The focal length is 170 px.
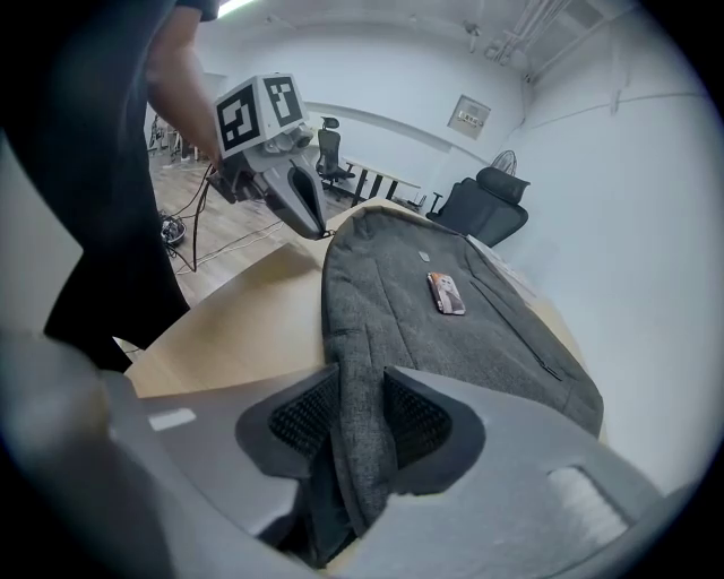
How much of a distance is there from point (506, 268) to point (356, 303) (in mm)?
531

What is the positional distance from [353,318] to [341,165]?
9.908 feet

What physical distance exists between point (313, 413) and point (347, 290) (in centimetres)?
10.0

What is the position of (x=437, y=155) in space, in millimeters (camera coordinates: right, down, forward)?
(1101, -1853, 2031)

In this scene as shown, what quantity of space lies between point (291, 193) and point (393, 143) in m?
2.871

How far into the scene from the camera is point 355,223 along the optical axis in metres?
0.227

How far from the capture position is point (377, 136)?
7.064 feet

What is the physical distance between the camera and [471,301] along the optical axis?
0.197 m

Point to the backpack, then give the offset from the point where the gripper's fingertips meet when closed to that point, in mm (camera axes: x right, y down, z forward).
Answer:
[430, 305], offset (81, -28, 70)

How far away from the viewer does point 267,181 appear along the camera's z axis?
0.504 feet

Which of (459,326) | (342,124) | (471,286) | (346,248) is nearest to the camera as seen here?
(459,326)

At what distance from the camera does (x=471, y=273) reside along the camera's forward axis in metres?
0.251

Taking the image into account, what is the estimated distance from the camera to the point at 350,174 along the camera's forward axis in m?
2.433

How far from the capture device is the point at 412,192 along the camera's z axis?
2433mm

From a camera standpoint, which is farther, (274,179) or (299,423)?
(274,179)

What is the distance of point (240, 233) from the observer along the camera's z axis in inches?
53.18

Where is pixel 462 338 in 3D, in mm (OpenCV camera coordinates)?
(98, 55, 148)

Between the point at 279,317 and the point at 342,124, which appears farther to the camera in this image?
the point at 342,124
